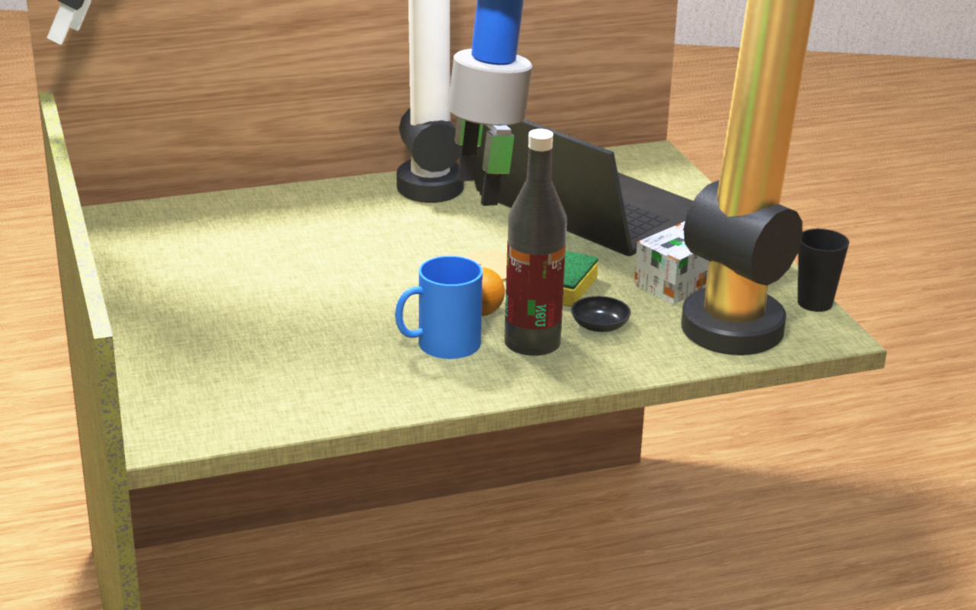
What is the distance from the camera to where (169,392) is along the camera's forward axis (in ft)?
6.78

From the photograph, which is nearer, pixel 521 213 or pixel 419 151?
pixel 521 213

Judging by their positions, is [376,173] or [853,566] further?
[853,566]

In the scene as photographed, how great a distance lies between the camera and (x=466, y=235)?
246.9 cm

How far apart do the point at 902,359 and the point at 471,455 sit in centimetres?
106.3

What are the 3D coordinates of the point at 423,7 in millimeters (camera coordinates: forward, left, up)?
(2431, 96, 442)

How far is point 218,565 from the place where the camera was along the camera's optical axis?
286.6 cm

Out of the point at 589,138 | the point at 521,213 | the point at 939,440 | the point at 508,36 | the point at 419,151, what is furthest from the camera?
the point at 939,440

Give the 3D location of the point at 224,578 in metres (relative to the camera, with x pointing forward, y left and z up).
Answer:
(2.835, 0.456, -0.473)

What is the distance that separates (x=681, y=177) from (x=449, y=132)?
408 mm

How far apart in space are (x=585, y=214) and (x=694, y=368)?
0.37m

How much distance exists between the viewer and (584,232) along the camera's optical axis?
245.9 centimetres

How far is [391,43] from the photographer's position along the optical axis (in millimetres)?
2596

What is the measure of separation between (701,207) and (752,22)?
10.22 inches

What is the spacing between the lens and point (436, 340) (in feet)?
7.04

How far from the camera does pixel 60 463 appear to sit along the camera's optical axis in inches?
122.97

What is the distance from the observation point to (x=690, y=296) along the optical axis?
2244 millimetres
